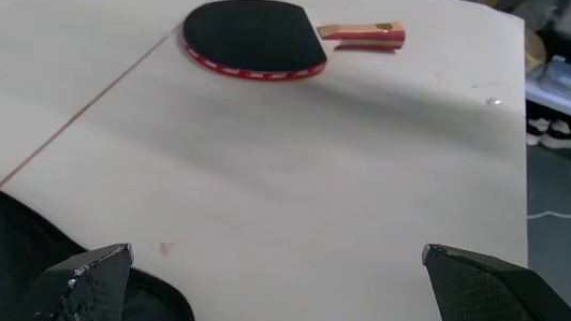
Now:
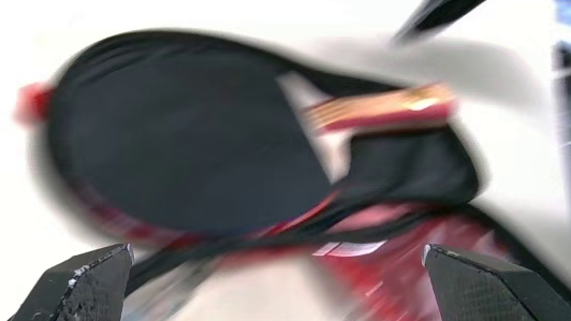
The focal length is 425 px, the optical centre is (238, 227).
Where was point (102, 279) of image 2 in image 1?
on the gripper
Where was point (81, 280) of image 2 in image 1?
on the gripper
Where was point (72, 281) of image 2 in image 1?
on the gripper
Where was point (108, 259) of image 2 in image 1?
on the gripper
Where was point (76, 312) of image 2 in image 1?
on the gripper
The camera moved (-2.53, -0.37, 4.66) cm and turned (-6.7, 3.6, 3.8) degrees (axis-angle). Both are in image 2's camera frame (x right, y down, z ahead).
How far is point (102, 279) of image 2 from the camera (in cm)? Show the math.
In image 1: it moves with the camera, so can't triangulate
Depth ≈ 8.5 cm
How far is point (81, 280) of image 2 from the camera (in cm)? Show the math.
In image 1: it moves with the camera, so can't triangulate
Depth ≈ 7.5 cm
